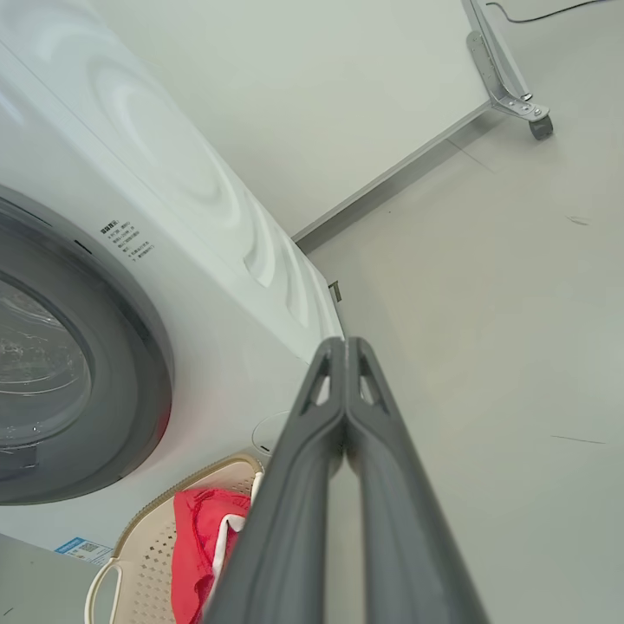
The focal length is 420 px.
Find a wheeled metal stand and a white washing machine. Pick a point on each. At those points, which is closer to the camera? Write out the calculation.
Wheeled metal stand: pixel (499, 72), depth ≈ 96.1 cm
White washing machine: pixel (56, 315), depth ≈ 45.8 cm
Comparison: 45.8 < 96.1
Closer to the camera: white washing machine
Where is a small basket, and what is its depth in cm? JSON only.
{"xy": [145, 544], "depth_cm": 65.9}
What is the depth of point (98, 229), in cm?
43.5
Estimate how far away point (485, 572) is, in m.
0.468
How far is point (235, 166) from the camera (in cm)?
101.5
